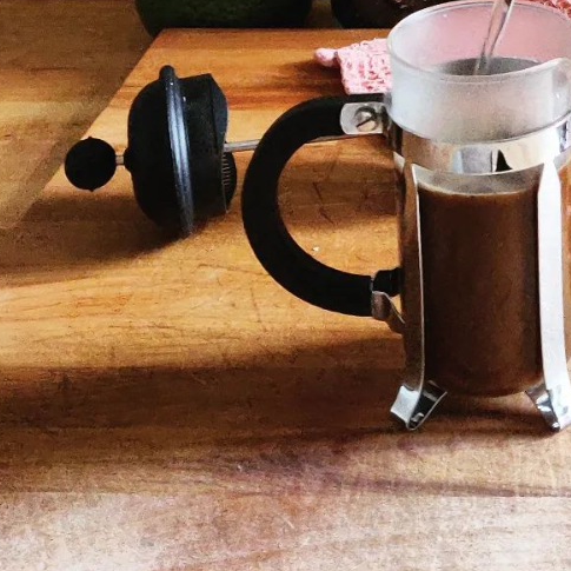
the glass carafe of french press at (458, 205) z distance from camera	0.980 m
